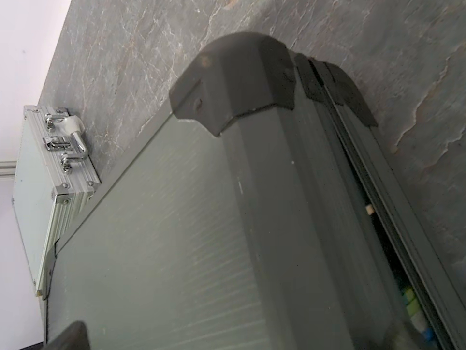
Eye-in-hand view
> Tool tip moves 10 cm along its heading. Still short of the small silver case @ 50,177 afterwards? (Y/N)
Y
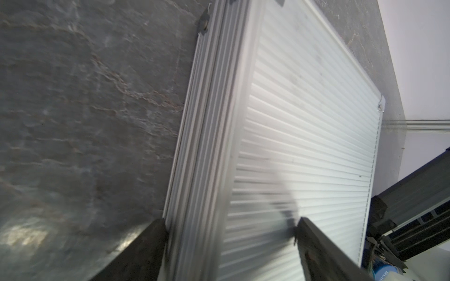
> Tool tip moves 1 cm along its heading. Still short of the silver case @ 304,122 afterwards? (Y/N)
Y
